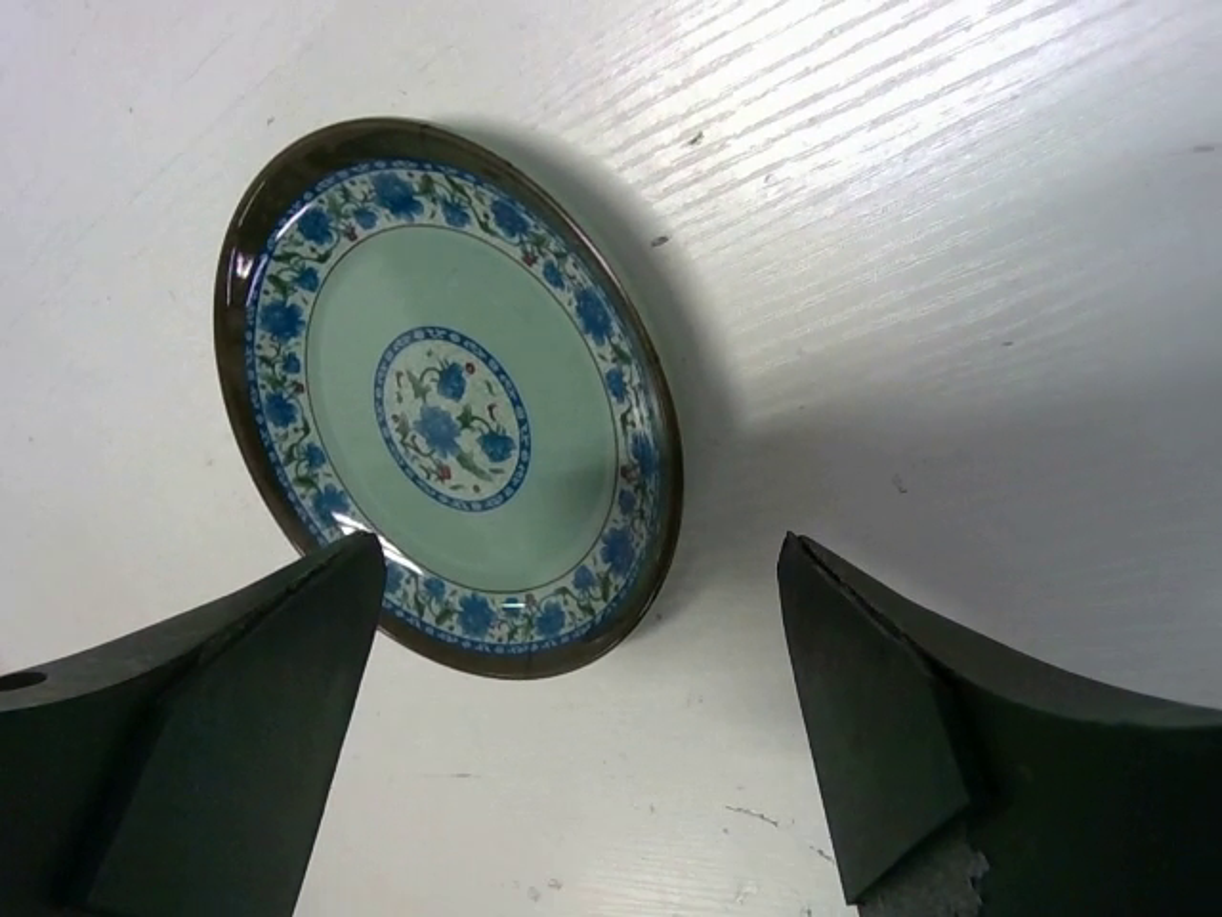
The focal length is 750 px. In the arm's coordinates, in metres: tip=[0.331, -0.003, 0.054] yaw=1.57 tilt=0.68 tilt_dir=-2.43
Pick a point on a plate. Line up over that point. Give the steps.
Plate: pixel (443, 381)
Spot straight below the gripper: (651, 492)
Offset right in the image ≈ -0.065 m
Offset up in the image ≈ 0.017 m
Image right, in the arm's axes = (cos(yaw), sin(yaw)) = (cos(1.57), sin(1.57)) = (0.001, 1.000)
Image up, in the arm's axes = (-sin(yaw), cos(yaw)) = (-1.000, 0.001)
Move = offset right × image right + offset up × image up = -0.065 × (0.001, 1.000) + 0.017 × (-1.000, 0.001) = (-0.017, -0.065) m
Target = tip + move = (0.331, -0.003) + (-0.017, -0.065) = (0.314, -0.068) m
Length of the move = √((-0.017)² + (-0.065)²) = 0.067 m
Lined up already (within 0.02 m)? 0.067 ≥ 0.02, so no
